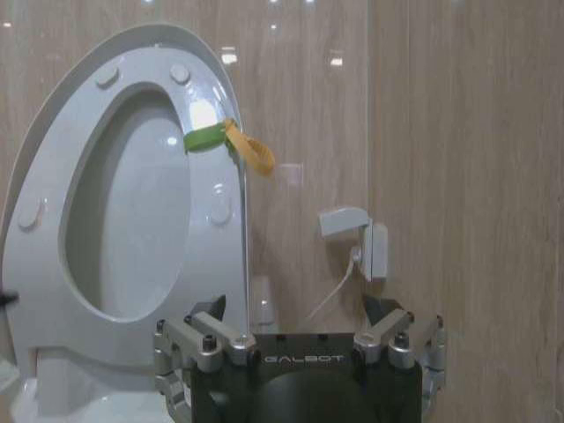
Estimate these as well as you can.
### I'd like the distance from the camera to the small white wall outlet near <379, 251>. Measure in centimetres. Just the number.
64.3

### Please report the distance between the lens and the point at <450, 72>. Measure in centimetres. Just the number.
42.2

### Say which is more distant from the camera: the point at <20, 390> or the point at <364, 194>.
point at <364, 194>

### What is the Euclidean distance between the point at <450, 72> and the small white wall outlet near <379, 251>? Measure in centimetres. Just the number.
31.4

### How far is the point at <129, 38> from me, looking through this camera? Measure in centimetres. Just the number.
56.6

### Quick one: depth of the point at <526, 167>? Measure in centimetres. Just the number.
28.9

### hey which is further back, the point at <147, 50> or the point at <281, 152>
point at <281, 152>

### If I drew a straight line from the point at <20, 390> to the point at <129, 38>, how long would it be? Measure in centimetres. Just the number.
50.0

